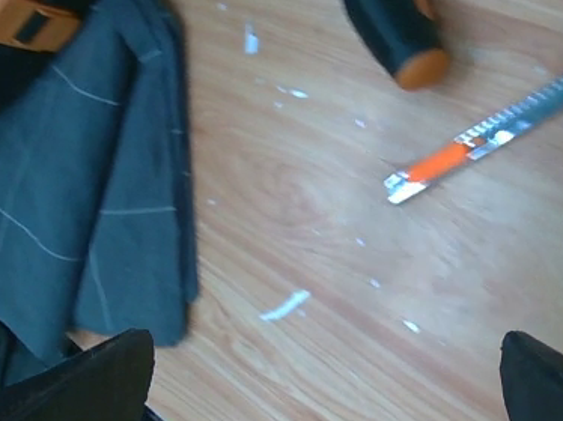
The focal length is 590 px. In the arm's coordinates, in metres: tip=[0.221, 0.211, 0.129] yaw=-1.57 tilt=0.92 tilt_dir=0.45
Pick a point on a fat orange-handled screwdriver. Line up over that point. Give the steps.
Fat orange-handled screwdriver: pixel (389, 6)
Spot straight below the gripper: (471, 299)
Offset right in the image ~ -0.024 m
Offset up in the image ~ 0.116 m
Image right, in the arm's axes = (cos(yaw), sin(yaw)) = (cos(-1.57), sin(-1.57)) = (0.001, -1.000)
Image up, in the arm's axes = (-sin(yaw), cos(yaw)) = (1.000, 0.001)
Move = offset right * image right + offset up * image up = -0.024 * (0.001, -1.000) + 0.116 * (1.000, 0.001) = (0.116, 0.024) m
Goal = tip + move = (0.221, 0.211) + (0.116, 0.024) = (0.337, 0.235) m
Length of the move = sqrt(0.116**2 + 0.024**2) = 0.118 m
Already lined up (within 0.02 m)? 0.118 >= 0.02, so no
